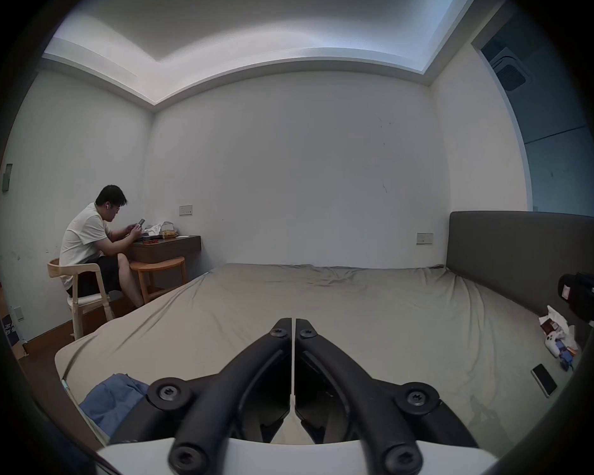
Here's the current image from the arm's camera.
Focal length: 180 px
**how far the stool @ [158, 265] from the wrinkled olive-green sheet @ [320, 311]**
It comes to 42.3 inches.

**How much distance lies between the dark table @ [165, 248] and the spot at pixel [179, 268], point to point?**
It comes to 7.5 inches.

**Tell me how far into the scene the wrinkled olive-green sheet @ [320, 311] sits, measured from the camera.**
Looks like 29.1 inches.

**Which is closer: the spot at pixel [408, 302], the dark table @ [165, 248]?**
The spot at pixel [408, 302] is closest.

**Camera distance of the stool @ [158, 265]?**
38.5 inches, roughly.

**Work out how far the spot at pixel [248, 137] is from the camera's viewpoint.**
I'd say 54.8 inches.

